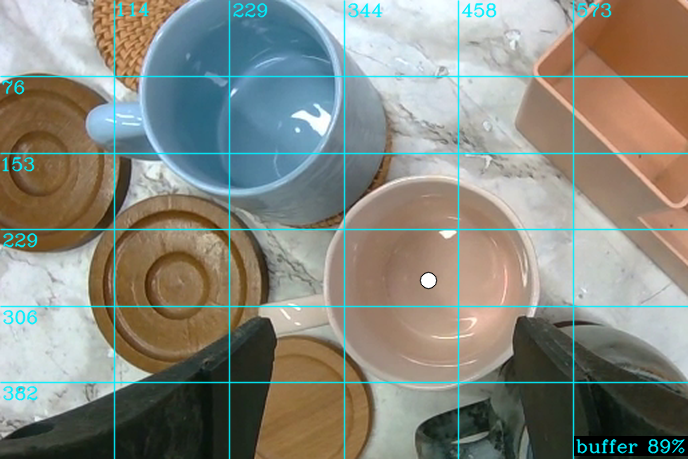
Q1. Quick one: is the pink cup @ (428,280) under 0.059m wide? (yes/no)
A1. No

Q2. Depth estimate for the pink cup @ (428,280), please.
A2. 0.301m

